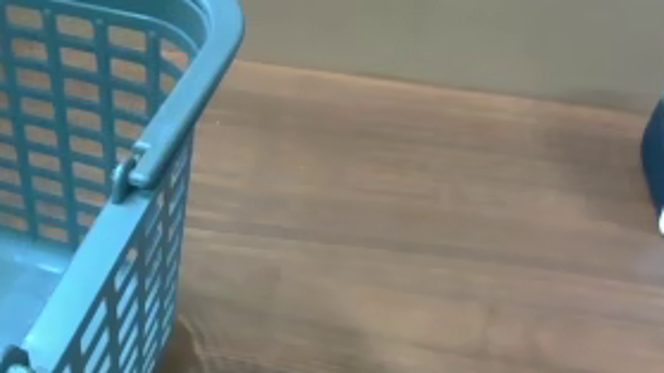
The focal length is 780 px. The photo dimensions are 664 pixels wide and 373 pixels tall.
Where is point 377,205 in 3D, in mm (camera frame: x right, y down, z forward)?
(37, 17, 705)

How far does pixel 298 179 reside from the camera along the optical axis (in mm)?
721

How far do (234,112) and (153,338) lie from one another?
0.353 meters

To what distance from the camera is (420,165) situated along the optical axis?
0.749 metres

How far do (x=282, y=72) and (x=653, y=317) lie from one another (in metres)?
0.421

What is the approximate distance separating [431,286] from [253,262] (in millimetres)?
145

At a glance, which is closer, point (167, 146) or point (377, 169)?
point (167, 146)

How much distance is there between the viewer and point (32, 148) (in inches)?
20.85

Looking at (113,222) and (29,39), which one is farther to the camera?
(29,39)

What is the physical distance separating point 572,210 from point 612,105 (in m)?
0.169

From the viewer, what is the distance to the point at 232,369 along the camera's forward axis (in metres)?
0.565

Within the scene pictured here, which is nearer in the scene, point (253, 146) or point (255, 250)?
point (255, 250)

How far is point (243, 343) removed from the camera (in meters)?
0.584

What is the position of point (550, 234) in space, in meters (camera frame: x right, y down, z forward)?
(0.183, 0.041, 0.700)

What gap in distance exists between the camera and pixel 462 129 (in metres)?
0.793

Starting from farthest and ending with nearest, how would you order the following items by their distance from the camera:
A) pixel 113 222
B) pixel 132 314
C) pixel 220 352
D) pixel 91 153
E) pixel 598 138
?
pixel 598 138 → pixel 220 352 → pixel 91 153 → pixel 132 314 → pixel 113 222

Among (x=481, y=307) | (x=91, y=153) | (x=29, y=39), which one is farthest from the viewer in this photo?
(x=481, y=307)

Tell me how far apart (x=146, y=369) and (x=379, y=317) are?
0.199m

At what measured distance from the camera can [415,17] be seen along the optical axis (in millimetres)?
791

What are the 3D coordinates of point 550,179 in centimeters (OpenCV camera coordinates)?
(19.6, -0.7, 74.8)

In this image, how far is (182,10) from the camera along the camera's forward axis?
1.363ft

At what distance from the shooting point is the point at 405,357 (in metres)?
0.592

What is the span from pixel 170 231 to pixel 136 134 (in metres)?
0.103
